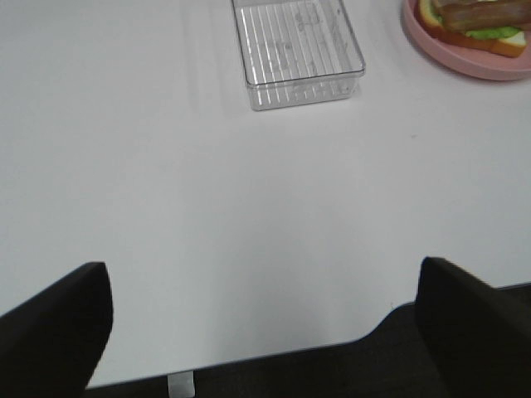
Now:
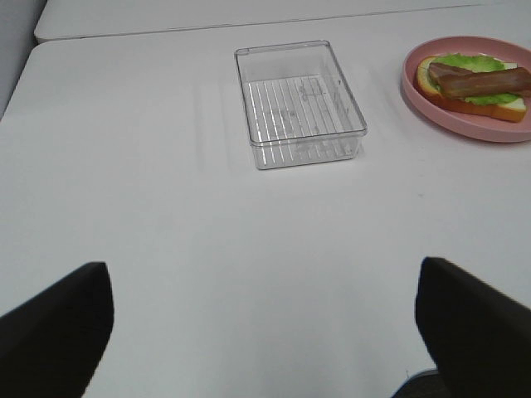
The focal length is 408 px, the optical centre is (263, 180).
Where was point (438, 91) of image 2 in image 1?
[439, 23]
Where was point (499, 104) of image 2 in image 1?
[500, 39]
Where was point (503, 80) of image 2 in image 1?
[507, 11]
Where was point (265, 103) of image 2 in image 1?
[260, 33]
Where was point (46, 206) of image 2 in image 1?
[41, 149]
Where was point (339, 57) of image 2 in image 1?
out of view
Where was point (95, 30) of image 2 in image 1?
out of view
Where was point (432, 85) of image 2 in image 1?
[434, 16]
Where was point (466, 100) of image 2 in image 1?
[467, 34]
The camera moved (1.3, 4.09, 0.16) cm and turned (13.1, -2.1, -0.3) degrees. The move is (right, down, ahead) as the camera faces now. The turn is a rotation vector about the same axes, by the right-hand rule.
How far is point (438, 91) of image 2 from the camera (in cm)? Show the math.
In image 1: (439, 23)
Lens distortion: small
Corrected for the turn = (439, 23) rotated by (-13.1, 2.1, 0.3) degrees = (447, 122)
Parallax in y = 122 - 91 = 31 px
Pixels from centre = 122 - 180 = -58 px
Depth = (focal length · move down - pixels from centre · move ahead) / parallax = (408 · 4.09 - (-58) · 0.16) / 31 = (1668.72 - (-9.28)) / 31 = 1678 / 31 = 54.1 cm
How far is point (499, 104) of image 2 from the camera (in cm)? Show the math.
In image 1: (500, 39)
Lens distortion: small
Corrected for the turn = (500, 39) rotated by (-13.1, 2.1, 0.3) degrees = (508, 137)
Parallax in y = 137 - 104 = 33 px
Pixels from centre = 137 - 180 = -43 px
Depth = (focal length · move down - pixels from centre · move ahead) / parallax = (408 · 4.09 - (-43) · 0.16) / 33 = (1668.72 - (-6.88)) / 33 = 1675.6 / 33 = 50.8 cm
